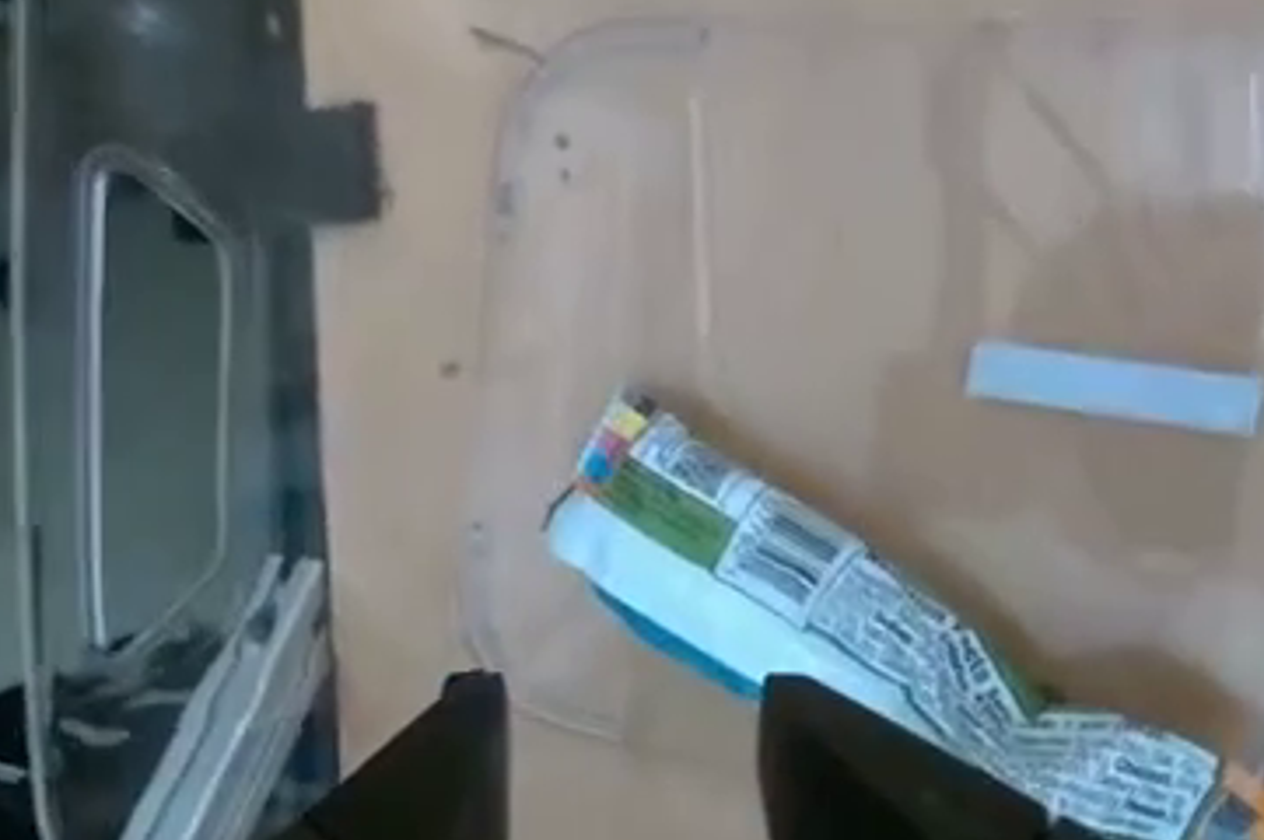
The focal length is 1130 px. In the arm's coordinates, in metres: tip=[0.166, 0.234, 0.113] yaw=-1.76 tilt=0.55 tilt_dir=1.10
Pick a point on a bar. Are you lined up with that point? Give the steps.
Bar: pixel (873, 638)
Spot straight below the gripper: (906, 510)
Offset right in the picture ≈ -0.001 m
Offset up in the picture ≈ -0.021 m
Picture right, in the arm's axes = (cos(yaw), sin(yaw)) = (cos(-1.76), sin(-1.76)) = (-0.188, -0.982)
Picture up, in the arm's axes = (-sin(yaw), cos(yaw)) = (0.982, -0.188)
Move = offset right × picture right + offset up × picture up = -0.001 × (-0.188, -0.982) + (-0.021) × (0.982, -0.188) = (-0.020, 0.005) m
Goal = tip + move = (0.166, 0.234) + (-0.020, 0.005) = (0.146, 0.239) m
Length of the move = √((-0.020)² + 0.005²) = 0.021 m
Lined up (within 0.02 m)? 0.021 ≥ 0.02, so no
